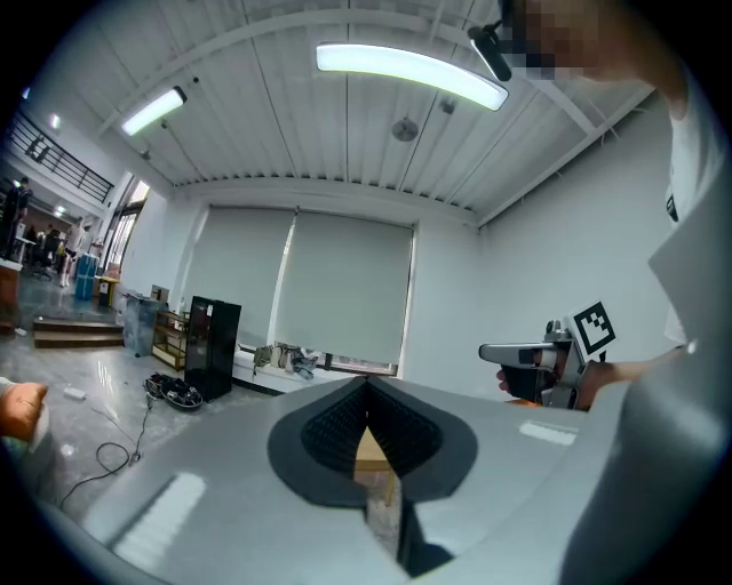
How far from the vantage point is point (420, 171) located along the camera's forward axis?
1849 mm

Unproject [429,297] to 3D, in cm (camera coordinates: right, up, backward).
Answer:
(83.0, -9.5, -212.5)

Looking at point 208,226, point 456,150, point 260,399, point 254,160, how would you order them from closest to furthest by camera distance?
point 456,150
point 260,399
point 254,160
point 208,226

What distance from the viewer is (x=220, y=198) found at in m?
2.236

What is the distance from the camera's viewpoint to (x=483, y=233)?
2.279m

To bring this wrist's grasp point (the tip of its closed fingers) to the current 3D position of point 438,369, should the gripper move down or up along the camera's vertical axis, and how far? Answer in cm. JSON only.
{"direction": "down", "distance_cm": 95.2}

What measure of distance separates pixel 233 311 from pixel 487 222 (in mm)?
3608

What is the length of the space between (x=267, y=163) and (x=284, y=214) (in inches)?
31.10

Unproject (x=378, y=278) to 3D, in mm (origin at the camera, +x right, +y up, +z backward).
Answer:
(182, 163, -2315)

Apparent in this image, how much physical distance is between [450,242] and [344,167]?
5.805 feet

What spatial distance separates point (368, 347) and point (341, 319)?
51.5 cm

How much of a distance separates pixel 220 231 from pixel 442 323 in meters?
3.722

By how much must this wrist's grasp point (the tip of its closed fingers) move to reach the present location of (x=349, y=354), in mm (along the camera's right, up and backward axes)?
(-203, -782, -2033)

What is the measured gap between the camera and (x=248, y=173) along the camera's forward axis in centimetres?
206.0

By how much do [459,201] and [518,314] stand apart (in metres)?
1.743

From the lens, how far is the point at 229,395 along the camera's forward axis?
1.507 m

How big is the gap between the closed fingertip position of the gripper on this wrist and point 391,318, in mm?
2180

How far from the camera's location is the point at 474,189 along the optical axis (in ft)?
6.188

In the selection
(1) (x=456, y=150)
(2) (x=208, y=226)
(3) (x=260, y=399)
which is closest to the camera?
(1) (x=456, y=150)

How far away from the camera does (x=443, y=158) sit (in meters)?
1.569

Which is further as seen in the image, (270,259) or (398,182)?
(270,259)

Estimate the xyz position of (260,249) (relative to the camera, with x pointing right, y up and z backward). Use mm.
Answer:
(-1561, 610, -2325)

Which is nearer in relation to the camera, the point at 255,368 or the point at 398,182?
the point at 255,368

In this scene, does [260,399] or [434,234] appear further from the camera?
[434,234]

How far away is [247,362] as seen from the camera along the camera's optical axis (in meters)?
1.856

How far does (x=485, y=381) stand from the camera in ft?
6.041

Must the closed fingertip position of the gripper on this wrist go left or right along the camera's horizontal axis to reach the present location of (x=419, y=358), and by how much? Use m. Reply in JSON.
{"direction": "right", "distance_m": 0.662}
